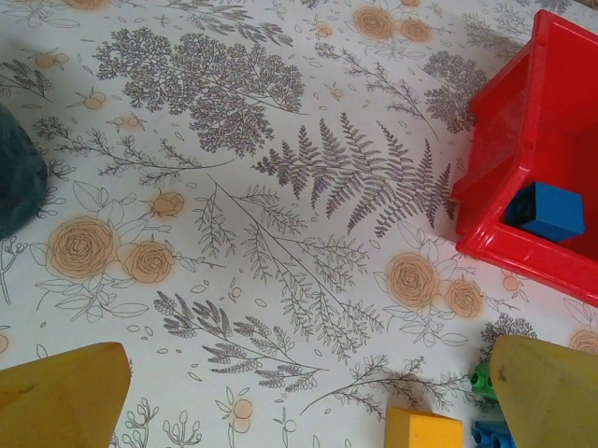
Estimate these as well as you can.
Input: How far do I shift left or right to line up with the blue lego at pixel (x=545, y=210)?
Output: right by 17.1 cm
Input: By how much, and which way, is the orange lego at pixel (x=412, y=428) off to the side of the gripper?
Output: right by 5.7 cm
Input: What forward distance along the gripper's axis separates the fingertips from the blue lego at pixel (x=545, y=210)?
Output: about 16.8 cm
Input: How far forward must the end effector still travel before its fingertips come level with the orange lego at pixel (x=412, y=428)?
Output: about 5.8 cm
